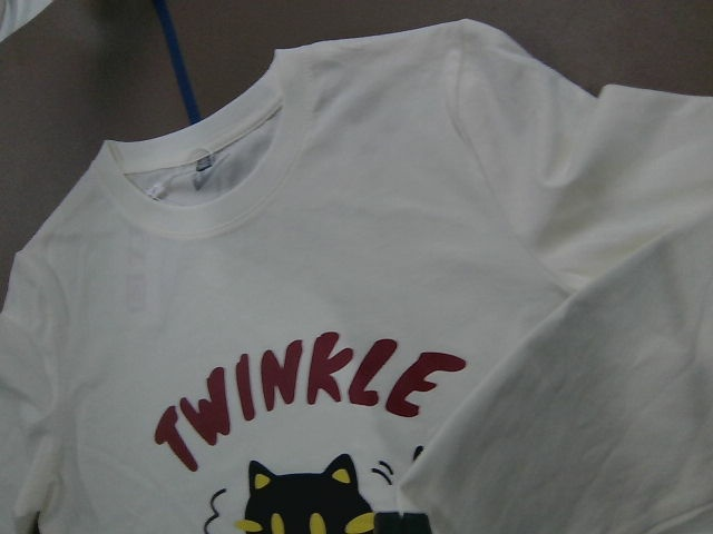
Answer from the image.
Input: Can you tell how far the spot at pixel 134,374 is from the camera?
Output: About 40.0 centimetres.
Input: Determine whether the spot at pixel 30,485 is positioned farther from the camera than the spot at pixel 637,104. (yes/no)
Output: Yes.
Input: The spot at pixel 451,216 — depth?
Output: About 32.0 centimetres.
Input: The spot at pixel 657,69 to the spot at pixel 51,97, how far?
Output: About 46.5 centimetres.
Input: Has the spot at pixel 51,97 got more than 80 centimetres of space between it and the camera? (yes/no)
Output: No.
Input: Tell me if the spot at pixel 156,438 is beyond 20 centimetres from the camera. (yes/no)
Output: Yes.
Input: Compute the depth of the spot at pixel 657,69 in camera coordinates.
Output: About 28.4 centimetres.
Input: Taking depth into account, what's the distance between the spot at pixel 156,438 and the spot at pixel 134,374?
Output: About 5.2 centimetres.
